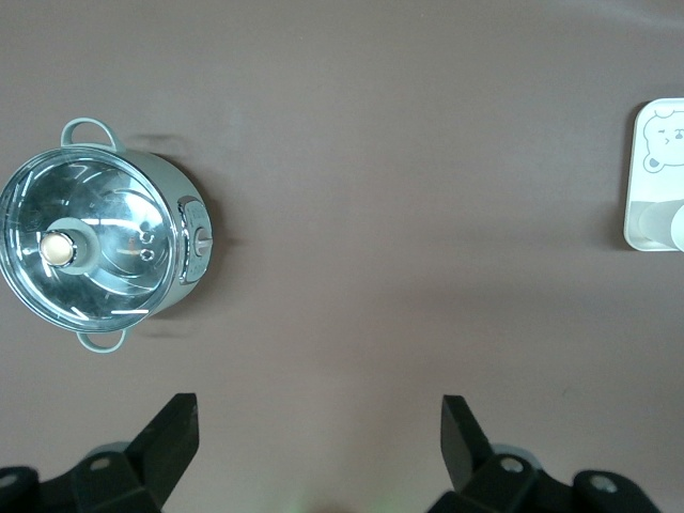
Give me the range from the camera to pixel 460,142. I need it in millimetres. 618 millimetres
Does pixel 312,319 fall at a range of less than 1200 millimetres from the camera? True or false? true
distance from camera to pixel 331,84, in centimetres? 60.9 centimetres
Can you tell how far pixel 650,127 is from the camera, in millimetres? 602 millimetres
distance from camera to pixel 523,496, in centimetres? 9.5 centimetres
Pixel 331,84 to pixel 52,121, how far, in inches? 17.0 inches
